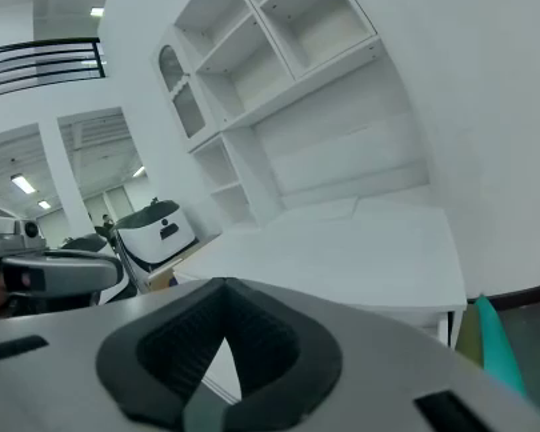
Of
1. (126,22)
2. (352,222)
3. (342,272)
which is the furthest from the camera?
(126,22)

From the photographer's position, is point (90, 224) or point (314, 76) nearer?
point (314, 76)

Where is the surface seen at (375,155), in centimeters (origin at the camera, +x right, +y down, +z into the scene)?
(43.5, -22.8, 77.7)

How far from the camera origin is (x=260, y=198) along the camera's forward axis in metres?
0.984

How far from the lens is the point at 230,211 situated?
1.155m

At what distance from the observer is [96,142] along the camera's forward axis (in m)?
2.223

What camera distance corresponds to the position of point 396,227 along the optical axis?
1.900 ft

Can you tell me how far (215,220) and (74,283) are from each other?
1.480 m

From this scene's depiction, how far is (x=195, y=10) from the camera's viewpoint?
1.995ft

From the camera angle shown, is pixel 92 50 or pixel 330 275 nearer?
pixel 330 275

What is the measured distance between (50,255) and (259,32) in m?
0.980

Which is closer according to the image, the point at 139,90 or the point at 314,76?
the point at 314,76

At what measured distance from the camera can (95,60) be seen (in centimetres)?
151.9

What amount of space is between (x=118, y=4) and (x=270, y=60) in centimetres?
214.1

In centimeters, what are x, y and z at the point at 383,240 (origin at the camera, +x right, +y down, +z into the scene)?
(31.5, 7.5, 55.5)

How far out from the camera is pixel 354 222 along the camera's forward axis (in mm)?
716

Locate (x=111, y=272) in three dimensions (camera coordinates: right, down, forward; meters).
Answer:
(-0.129, 0.054, 0.137)

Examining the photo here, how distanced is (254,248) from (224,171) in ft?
1.815

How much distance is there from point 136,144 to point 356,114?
85.78 inches

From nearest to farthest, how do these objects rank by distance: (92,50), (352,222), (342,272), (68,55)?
(342,272), (352,222), (68,55), (92,50)

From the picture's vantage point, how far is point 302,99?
0.811 metres

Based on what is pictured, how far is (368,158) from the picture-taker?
795mm

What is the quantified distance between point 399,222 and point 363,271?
0.232m
